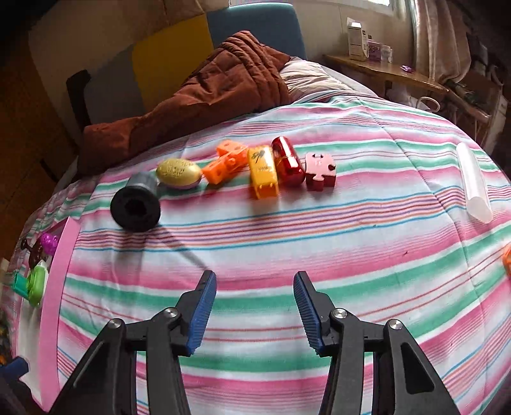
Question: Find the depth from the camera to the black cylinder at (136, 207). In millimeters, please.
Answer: 184 millimeters

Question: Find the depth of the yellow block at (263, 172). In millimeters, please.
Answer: 180 millimeters

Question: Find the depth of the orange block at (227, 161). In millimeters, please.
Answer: 214 millimeters

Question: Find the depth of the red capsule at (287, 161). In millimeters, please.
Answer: 191 millimeters

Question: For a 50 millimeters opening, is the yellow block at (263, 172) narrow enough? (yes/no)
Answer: Yes

